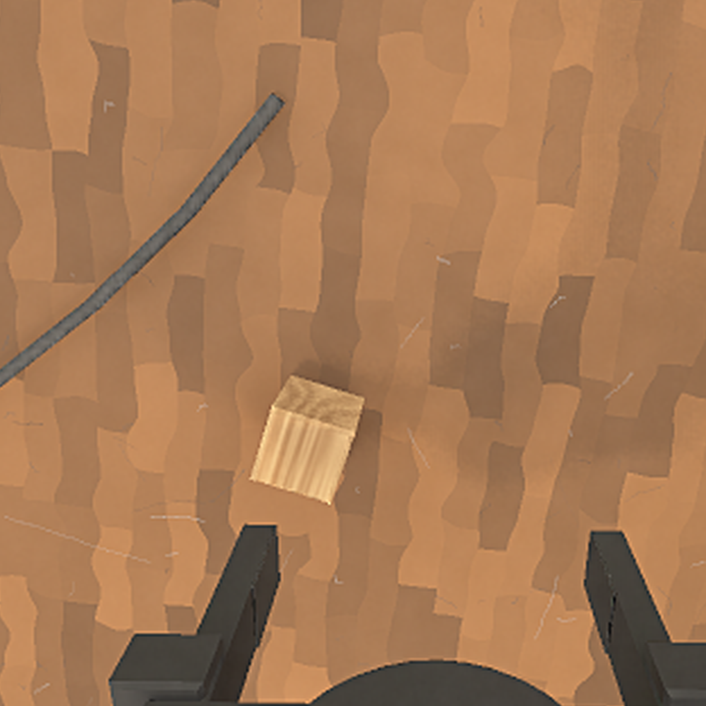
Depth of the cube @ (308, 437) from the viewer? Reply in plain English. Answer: The cube @ (308, 437) has a depth from the camera of 193 mm.
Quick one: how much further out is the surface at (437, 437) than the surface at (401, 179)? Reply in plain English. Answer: The additional distance from the camera to the surface at (437, 437), beyond the surface at (401, 179), is 31 mm.
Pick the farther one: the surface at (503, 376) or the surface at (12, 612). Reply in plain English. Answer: Looking at the surface at (503, 376) and the surface at (12, 612), the one further back is the surface at (12, 612).
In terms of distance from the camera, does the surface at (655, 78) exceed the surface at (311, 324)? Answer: No.
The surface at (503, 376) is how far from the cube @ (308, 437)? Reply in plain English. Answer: The Euclidean distance from the cube @ (308, 437) to the surface at (503, 376) measures 69 mm.
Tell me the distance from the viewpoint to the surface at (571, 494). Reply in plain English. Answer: Along the camera's viewing axis, the surface at (571, 494) is 218 mm out.
